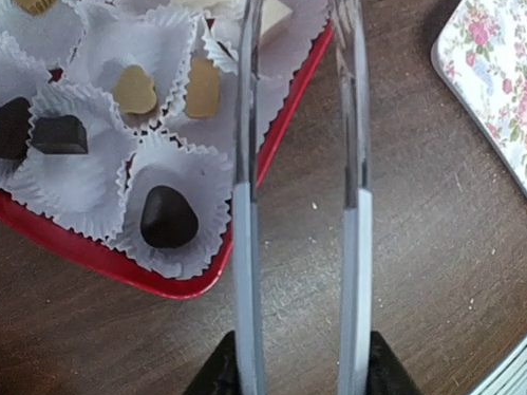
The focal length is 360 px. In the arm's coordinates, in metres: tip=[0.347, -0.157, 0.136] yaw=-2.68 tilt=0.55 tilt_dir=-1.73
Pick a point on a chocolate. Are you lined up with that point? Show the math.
Chocolate: at (170, 223)
Going straight down, the gripper lands at: (302, 349)
Offset right in the image ≈ -0.037 m
Offset up in the image ≈ 0.024 m
Image right, in the arm's axes = (cos(yaw), sin(yaw)) = (cos(-2.68), sin(-2.68)) = (-0.895, -0.445)
Image up, in the arm's axes = (-sin(yaw), cos(yaw)) = (0.445, -0.895)
Move = offset right × image right + offset up × image up = -0.037 × (-0.895, -0.445) + 0.024 × (0.445, -0.895) = (0.044, -0.005) m
Goal = tip + move = (0.347, -0.157) + (0.044, -0.005) = (0.391, -0.162) m
Distance to move = √(0.044² + (-0.005)²) = 0.044 m
Lined up (within 0.02 m)? 0.044 ≥ 0.02, so no
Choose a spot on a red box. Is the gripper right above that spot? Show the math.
Red box: at (97, 257)
Going straight down, the gripper lands at: (302, 349)
Offset right in the image ≈ -0.073 m
Offset up in the image ≈ 0.011 m
Image right, in the arm's axes = (cos(yaw), sin(yaw)) = (cos(-2.68), sin(-2.68)) = (-0.895, -0.445)
Image up, in the arm's axes = (-sin(yaw), cos(yaw)) = (0.445, -0.895)
Move = offset right × image right + offset up × image up = -0.073 × (-0.895, -0.445) + 0.011 × (0.445, -0.895) = (0.070, 0.023) m
Goal = tip + move = (0.347, -0.157) + (0.070, 0.023) = (0.417, -0.134) m
Distance to move = √(0.070² + 0.023²) = 0.074 m
Lined up (within 0.02 m)? 0.074 ≥ 0.02, so no
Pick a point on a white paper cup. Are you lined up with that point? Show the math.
White paper cup: at (199, 172)
Going straight down, the gripper lands at: (302, 349)
Offset right in the image ≈ -0.021 m
Offset up in the image ≈ 0.050 m
Image right, in the arm's axes = (cos(yaw), sin(yaw)) = (cos(-2.68), sin(-2.68)) = (-0.895, -0.445)
Image up, in the arm's axes = (-sin(yaw), cos(yaw)) = (0.445, -0.895)
Move = offset right × image right + offset up × image up = -0.021 × (-0.895, -0.445) + 0.050 × (0.445, -0.895) = (0.041, -0.035) m
Goal = tip + move = (0.347, -0.157) + (0.041, -0.035) = (0.388, -0.192) m
Distance to move = √(0.041² + (-0.035)²) = 0.054 m
Lined up (within 0.02 m)? 0.054 ≥ 0.02, so no
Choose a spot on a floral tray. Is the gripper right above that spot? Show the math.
Floral tray: at (506, 54)
Going straight down, the gripper lands at: (302, 349)
Offset right in the image ≈ 0.249 m
Offset up in the image ≈ 0.163 m
Image right, in the arm's axes = (cos(yaw), sin(yaw)) = (cos(-2.68), sin(-2.68)) = (-0.895, -0.445)
Image up, in the arm's axes = (-sin(yaw), cos(yaw)) = (0.445, -0.895)
Move = offset right × image right + offset up × image up = 0.249 × (-0.895, -0.445) + 0.163 × (0.445, -0.895) = (-0.150, -0.257) m
Goal = tip + move = (0.347, -0.157) + (-0.150, -0.257) = (0.197, -0.414) m
Distance to move = √((-0.150)² + (-0.257)²) = 0.298 m
Lined up (within 0.02 m)? 0.298 ≥ 0.02, so no
